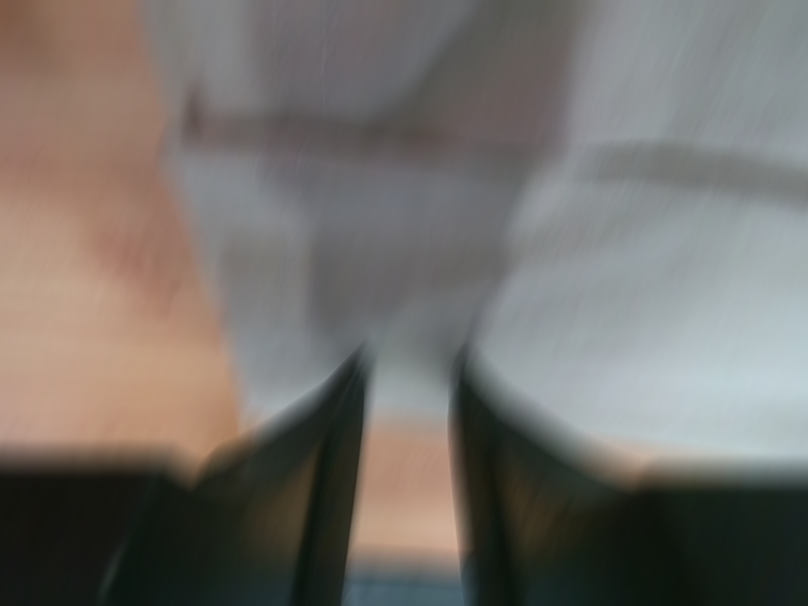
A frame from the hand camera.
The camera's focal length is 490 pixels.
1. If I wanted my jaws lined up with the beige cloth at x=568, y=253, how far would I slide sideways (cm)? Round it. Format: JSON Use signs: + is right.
{"right_cm": 3}
